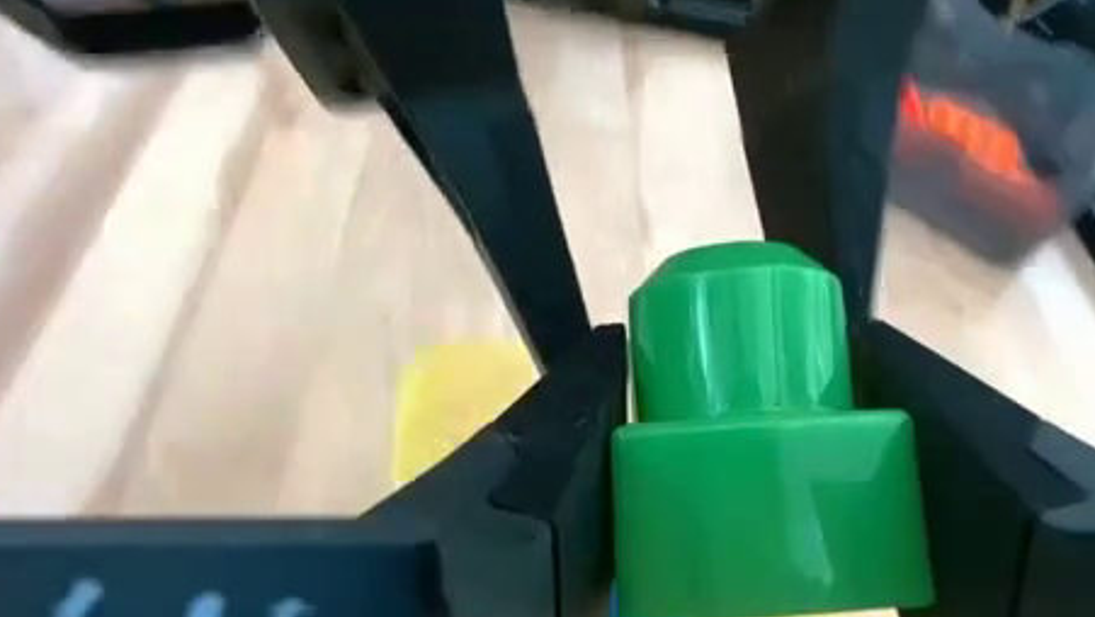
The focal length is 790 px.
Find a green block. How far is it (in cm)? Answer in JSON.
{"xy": [770, 436], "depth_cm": 7.8}
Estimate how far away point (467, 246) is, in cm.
35.5
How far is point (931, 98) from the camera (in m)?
0.542
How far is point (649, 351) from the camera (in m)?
0.092
